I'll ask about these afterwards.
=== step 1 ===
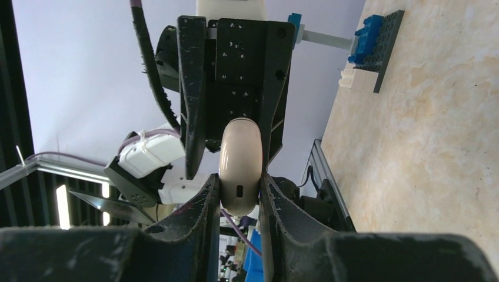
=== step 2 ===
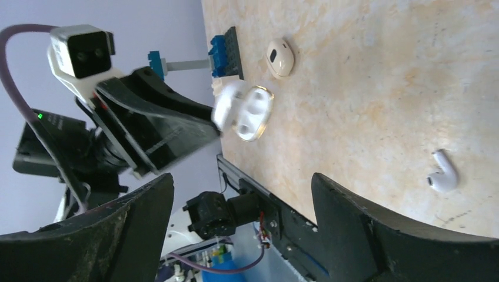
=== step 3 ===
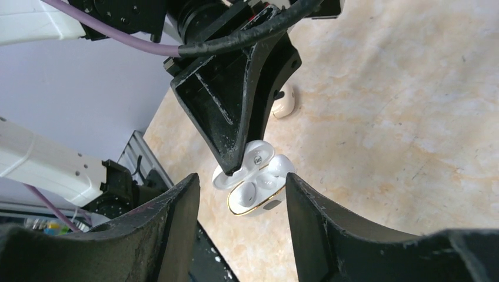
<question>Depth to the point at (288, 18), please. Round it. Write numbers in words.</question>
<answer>thirteen centimetres</answer>
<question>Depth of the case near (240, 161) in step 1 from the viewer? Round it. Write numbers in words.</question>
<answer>thirteen centimetres</answer>
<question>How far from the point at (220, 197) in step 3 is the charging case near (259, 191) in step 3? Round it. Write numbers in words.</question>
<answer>twenty-six centimetres</answer>
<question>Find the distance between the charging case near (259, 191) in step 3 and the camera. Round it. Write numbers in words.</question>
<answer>eighteen centimetres</answer>
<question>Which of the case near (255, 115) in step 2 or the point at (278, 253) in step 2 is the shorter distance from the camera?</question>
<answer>the case near (255, 115) in step 2</answer>
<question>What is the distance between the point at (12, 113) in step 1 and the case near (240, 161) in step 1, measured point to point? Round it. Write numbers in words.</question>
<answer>two hundred sixty-eight centimetres</answer>
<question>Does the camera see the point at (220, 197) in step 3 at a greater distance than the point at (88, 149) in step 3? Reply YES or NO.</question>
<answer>NO</answer>
